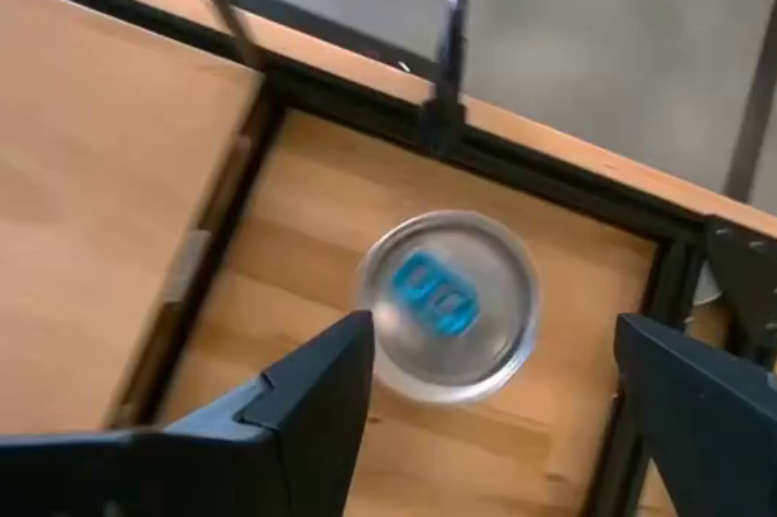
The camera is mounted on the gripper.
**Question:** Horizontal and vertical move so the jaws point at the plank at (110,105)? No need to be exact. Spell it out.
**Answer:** seven inches to the left, two inches up

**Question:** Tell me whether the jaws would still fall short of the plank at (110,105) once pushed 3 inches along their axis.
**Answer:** yep

